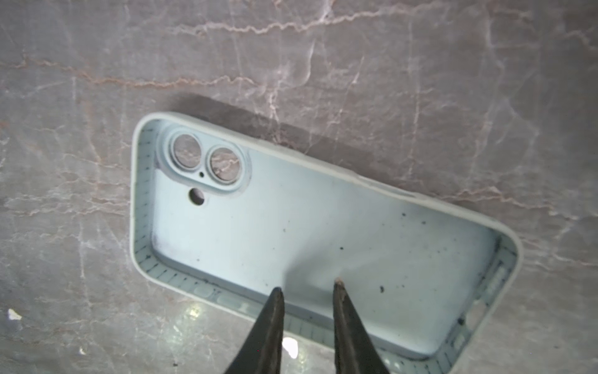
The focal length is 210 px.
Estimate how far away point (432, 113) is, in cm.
7.7
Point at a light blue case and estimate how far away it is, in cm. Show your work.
Position in the image: (291, 227)
Opposite edges: (130, 190), (492, 312)
Apparent size = sqrt((492 - 130)**2 + (312 - 190)**2) = 382 px
True size ~ 16.3 cm
Distance = focal length * true size / apparent size = 210 * 16.3 / 382 = 9.0 cm
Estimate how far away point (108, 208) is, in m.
0.105
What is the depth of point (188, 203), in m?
0.097
